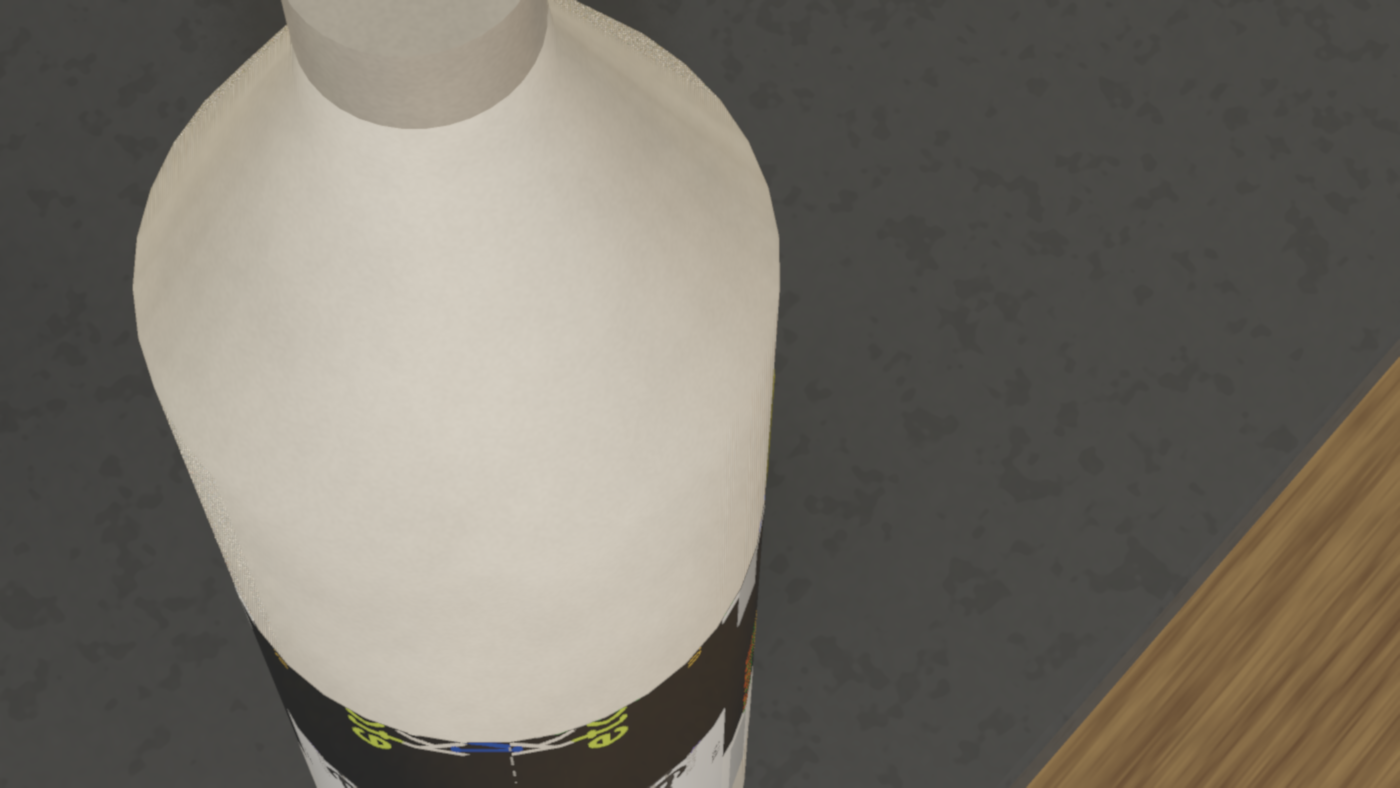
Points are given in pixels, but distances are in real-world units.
1. Distance between the spot at (x=302, y=675) and the spot at (x=714, y=773) please
106 millimeters
2. Report the depth value at the spot at (x=310, y=403).
357 millimeters
3. Is the spot at (x=302, y=675) more distant from the camera than 600 millimeters?
no
